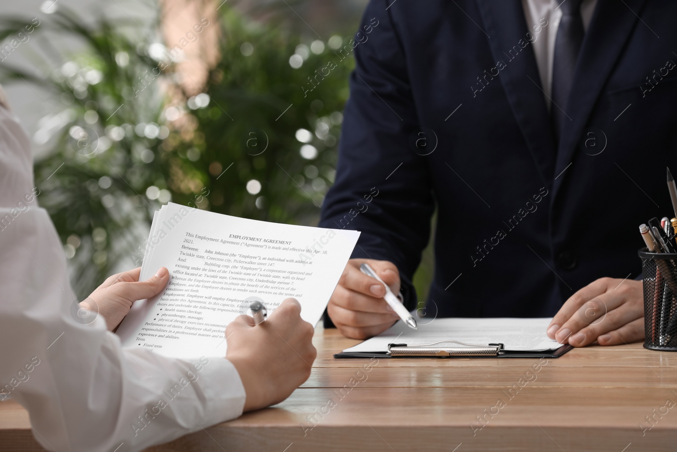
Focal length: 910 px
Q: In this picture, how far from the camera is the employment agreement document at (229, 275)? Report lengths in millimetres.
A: 914 mm
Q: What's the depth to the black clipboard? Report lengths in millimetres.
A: 960 mm
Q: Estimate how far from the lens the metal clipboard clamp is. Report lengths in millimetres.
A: 967 mm
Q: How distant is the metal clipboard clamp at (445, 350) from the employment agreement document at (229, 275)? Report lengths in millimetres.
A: 243 mm
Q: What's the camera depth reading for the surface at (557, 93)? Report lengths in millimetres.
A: 1267 mm
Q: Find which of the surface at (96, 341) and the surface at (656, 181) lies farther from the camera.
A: the surface at (656, 181)
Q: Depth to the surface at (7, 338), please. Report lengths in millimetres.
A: 733 mm
